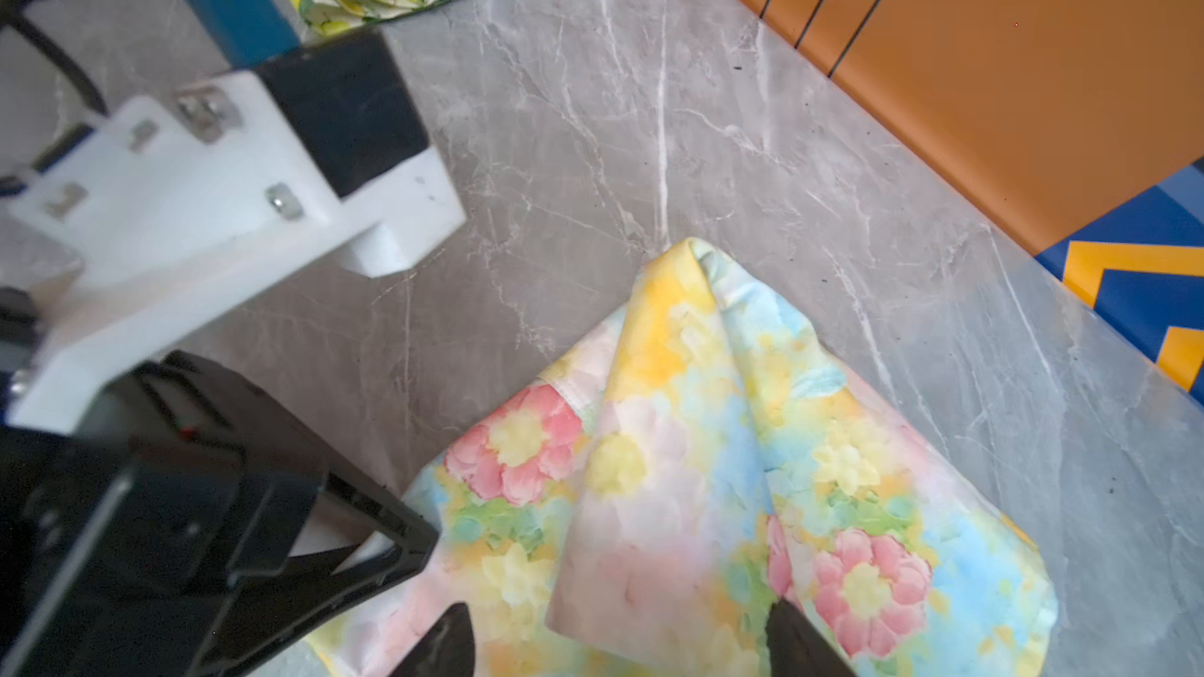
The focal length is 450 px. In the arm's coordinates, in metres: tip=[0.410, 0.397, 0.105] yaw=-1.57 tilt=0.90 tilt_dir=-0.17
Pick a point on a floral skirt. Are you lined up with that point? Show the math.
Floral skirt: pixel (689, 481)
Where the gripper would land if it went straight down: (592, 614)
Error right in the picture ≈ 0.031 m
Error up in the picture ≈ 0.039 m
Picture right, in the arm's axes = (cos(yaw), sin(yaw)) = (cos(-1.57), sin(-1.57)) = (0.001, -1.000)
Picture up, in the arm's axes = (-sin(yaw), cos(yaw)) = (1.000, 0.001)
Move = error right × picture right + error up × picture up = 0.031 × (0.001, -1.000) + 0.039 × (1.000, 0.001) = (0.039, -0.031) m
Goal = tip + move = (0.410, 0.397) + (0.039, -0.031) = (0.449, 0.366) m
Distance to move = √(0.039² + (-0.031)²) = 0.050 m
Lined up (within 0.02 m)? 0.050 ≥ 0.02, so no
